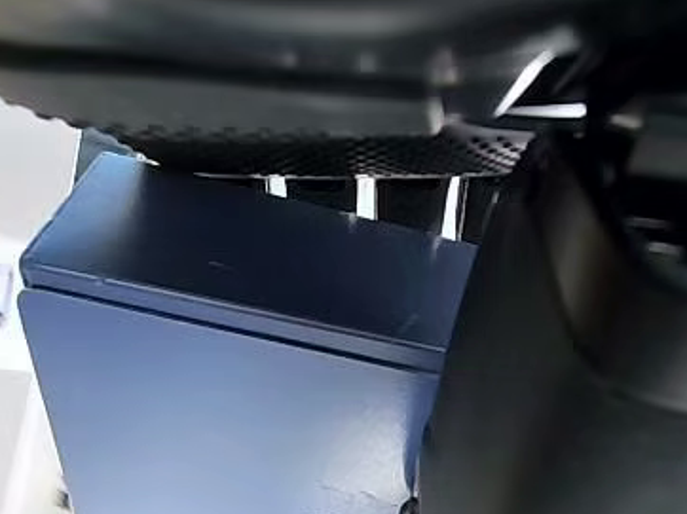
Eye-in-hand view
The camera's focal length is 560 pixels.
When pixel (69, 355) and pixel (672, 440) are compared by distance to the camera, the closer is pixel (672, 440).
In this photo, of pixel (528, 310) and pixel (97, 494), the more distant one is pixel (97, 494).
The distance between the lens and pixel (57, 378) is 3.4 inches.
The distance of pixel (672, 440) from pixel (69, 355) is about 3.0 inches.
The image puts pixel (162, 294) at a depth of 2.9 inches.
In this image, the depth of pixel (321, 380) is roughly 2.9 inches.
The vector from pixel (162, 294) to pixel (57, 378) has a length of 1.0 inches.
